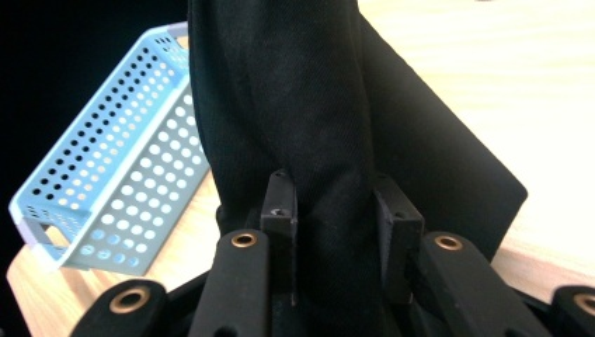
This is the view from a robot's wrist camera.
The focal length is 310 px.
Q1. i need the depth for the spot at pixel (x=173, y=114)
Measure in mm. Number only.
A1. 300

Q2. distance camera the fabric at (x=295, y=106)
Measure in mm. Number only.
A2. 87

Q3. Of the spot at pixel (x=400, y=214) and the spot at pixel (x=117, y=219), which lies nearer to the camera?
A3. spot at pixel (x=400, y=214)

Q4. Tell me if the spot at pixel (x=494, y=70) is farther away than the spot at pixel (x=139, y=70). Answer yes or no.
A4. No

